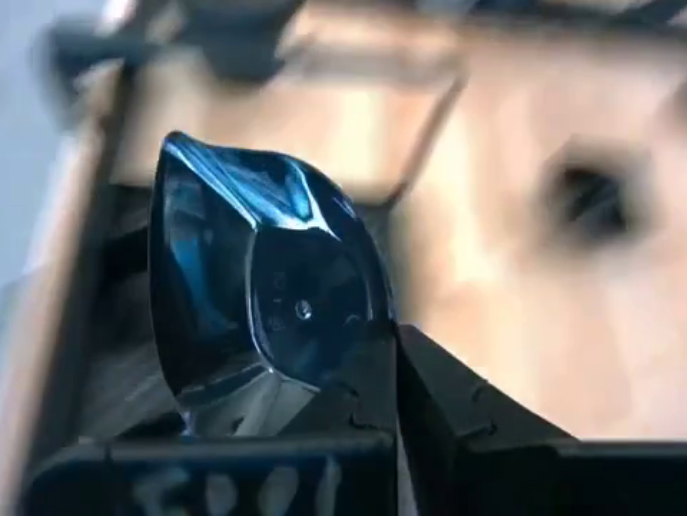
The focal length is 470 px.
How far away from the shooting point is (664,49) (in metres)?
0.574

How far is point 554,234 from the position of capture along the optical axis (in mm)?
433

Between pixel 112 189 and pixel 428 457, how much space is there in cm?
35.7

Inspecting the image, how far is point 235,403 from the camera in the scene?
0.121m

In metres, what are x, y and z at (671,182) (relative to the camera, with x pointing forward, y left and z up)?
(0.490, -0.358, 0.082)

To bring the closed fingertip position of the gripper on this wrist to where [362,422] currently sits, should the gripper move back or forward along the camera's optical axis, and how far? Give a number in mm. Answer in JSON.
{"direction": "back", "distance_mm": 47}

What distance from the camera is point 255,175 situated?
130 mm

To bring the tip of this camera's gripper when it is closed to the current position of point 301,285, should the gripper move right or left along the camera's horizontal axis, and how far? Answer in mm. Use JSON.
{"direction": "left", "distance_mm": 25}

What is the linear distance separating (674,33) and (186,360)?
70.9 centimetres

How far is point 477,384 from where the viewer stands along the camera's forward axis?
2.91 inches

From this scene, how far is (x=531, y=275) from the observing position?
410mm

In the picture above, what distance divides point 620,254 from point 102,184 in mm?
463

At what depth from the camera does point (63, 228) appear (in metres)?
0.340

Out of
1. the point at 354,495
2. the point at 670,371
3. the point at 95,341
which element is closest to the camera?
the point at 354,495

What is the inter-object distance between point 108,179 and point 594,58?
21.92 inches

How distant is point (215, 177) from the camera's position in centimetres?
12.8

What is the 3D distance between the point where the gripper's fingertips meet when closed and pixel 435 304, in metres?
0.282

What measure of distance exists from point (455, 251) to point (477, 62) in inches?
9.64

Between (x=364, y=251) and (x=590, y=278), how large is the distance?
0.369 m

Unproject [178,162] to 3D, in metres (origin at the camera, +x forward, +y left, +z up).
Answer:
(0.130, 0.046, 0.026)

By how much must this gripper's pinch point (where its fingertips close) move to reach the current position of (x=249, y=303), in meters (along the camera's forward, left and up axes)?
(0.012, 0.038, 0.008)

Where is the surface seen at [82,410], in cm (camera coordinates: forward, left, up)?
(30.5, 17.0, -10.0)

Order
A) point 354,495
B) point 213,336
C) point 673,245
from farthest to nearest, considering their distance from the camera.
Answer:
point 673,245 → point 213,336 → point 354,495

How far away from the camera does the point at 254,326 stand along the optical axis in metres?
0.121

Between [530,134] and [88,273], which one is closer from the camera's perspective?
[88,273]

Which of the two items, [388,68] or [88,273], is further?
[388,68]

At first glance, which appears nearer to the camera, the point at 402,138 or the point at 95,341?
the point at 95,341
